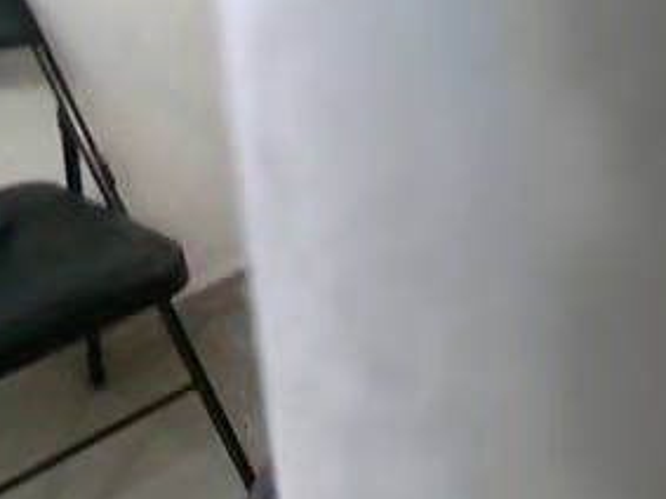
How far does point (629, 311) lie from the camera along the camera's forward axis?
4.9 centimetres

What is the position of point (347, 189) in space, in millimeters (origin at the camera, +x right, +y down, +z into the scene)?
(1, -3, 54)

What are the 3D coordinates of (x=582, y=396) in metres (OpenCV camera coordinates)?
(0.014, 0.008, 0.050)

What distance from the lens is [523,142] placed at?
0.158 feet

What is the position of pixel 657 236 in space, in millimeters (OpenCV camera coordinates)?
(17, -1, 47)

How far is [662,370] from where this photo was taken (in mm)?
49

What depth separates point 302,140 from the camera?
0.179ft

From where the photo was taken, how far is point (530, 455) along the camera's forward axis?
5.2cm

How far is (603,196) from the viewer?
4.7cm

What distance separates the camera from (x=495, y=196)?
49 mm

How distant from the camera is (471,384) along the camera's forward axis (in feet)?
0.17

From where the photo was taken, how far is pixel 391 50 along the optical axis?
0.05 metres
